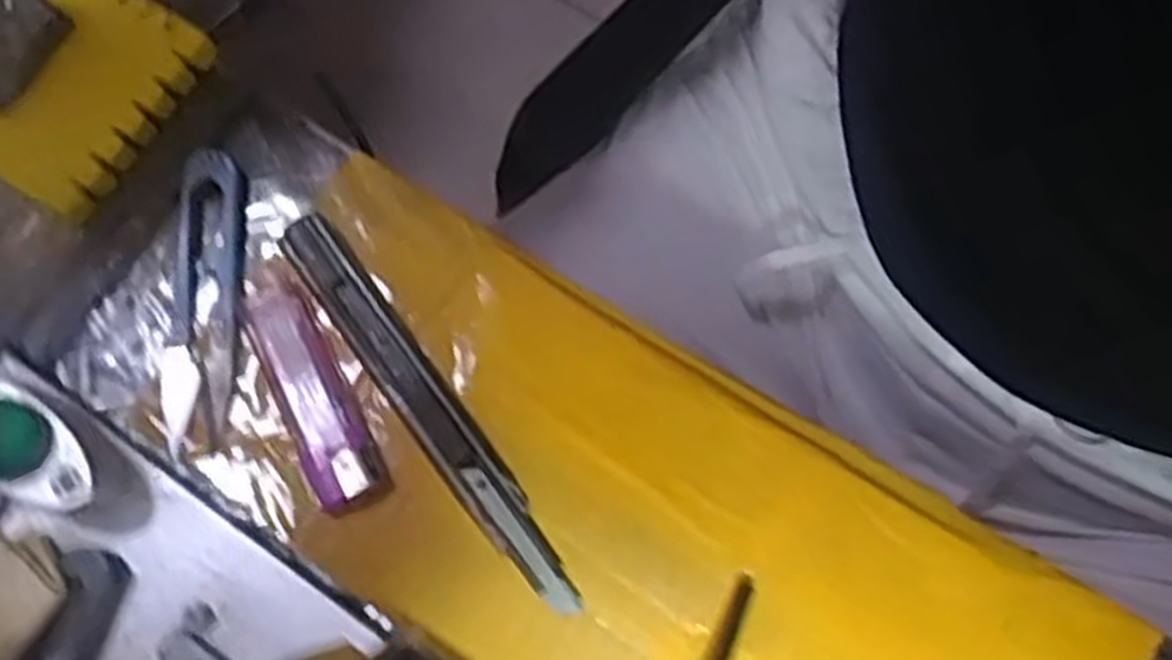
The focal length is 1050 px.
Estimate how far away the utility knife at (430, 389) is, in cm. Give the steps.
Edges: (295, 221), (573, 612)
Real size across the view ≈ 15.7 cm
Size in pixels = √((573 − 295)² + (612 − 221)²) = 480 px
Distance = focal length × real size / size in pixels = 1050 × 15.7 / 480 = 34.3 cm
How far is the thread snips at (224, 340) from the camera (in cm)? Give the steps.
Edges: (221, 150), (209, 442)
Real size across the view ≈ 9.9 cm
Size in pixels = √((221 − 209)² + (442 − 150)²) = 292 px
Distance = focal length × real size / size in pixels = 1050 × 9.9 / 292 = 35.6 cm
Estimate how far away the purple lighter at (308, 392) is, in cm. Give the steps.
Edges: (263, 271), (366, 499)
Real size across the view ≈ 8.2 cm
Size in pixels = √((366 − 263)² + (499 − 271)²) = 250 px
Distance = focal length × real size / size in pixels = 1050 × 8.2 / 250 = 34.4 cm
